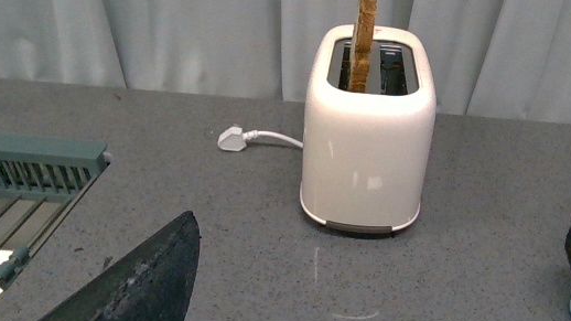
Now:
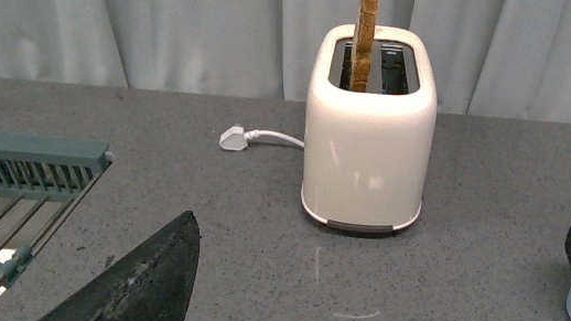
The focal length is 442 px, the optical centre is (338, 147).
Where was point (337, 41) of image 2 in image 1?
[336, 41]
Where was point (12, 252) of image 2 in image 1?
[9, 253]
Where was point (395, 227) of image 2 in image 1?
[394, 228]
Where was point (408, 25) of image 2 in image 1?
[407, 26]
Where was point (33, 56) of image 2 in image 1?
[31, 56]
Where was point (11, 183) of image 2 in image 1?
[9, 184]
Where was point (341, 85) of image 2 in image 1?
[339, 85]
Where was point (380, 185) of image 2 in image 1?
[379, 186]
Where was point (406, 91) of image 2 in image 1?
[405, 91]
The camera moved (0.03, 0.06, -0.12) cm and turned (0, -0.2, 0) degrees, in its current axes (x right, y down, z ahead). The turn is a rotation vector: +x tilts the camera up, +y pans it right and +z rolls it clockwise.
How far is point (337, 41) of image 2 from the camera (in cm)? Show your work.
In image 1: (336, 41)
Lens distortion: small
With the camera's turn undone = (336, 41) rotated by (0, 0.2, 0) degrees = (338, 41)
Disparity in x = 338 - 337 = 1 px, too small to triangulate
Depth ≈ 50.2 cm
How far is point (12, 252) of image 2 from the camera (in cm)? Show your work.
In image 1: (9, 253)
Lens distortion: small
With the camera's turn undone = (9, 253) rotated by (0, 0.2, 0) degrees = (11, 253)
Disparity in x = 11 - 12 = -1 px, too small to triangulate
Depth ≈ 47.5 cm
